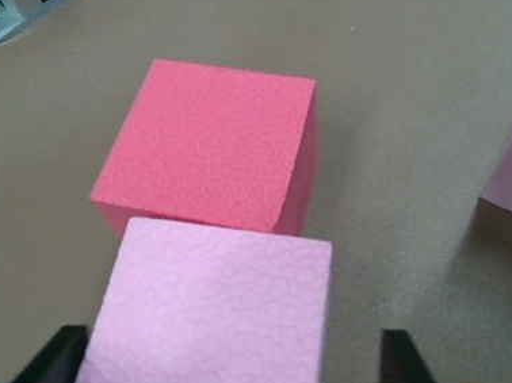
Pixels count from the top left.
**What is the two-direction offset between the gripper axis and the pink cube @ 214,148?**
left 0.7 cm, up 6.5 cm

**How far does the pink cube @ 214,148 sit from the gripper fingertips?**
6.7 cm

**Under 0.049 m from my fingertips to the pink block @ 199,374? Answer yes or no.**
yes

